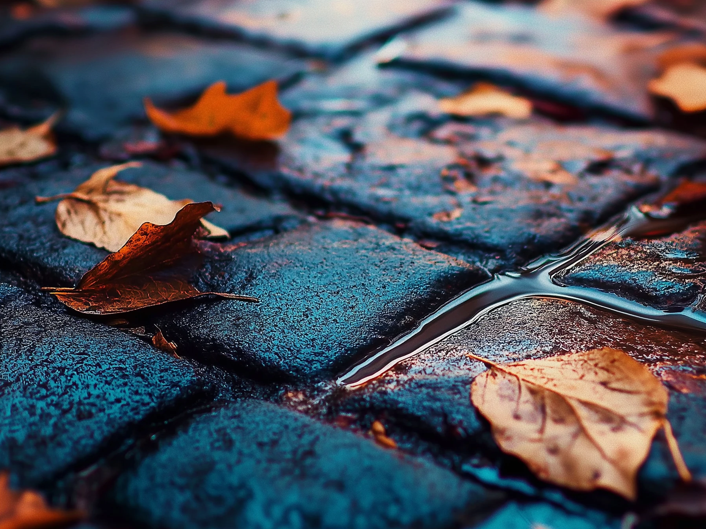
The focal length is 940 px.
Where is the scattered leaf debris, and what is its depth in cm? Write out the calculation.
Location: (577, 417)
Opposite edges: (471, 391), (675, 442)
Apparent size = √((675 - 471)² + (442 - 391)²) = 210 px
True size ≈ 5.4 cm
Distance = focal length · true size / apparent size = 940 · 5.4 / 210 = 24.2 cm
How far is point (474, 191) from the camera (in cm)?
34.7
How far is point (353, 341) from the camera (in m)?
0.27
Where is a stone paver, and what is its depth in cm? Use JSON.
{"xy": [108, 78], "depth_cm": 43.8}
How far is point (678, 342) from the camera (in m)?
0.27
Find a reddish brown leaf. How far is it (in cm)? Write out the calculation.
Location: (145, 269)
Opposite edges: (72, 307), (214, 207)
Apparent size = √((214 - 72)² + (307 - 207)²) = 174 px
True size ≈ 5.3 cm
Distance = focal length · true size / apparent size = 940 · 5.3 / 174 = 28.6 cm
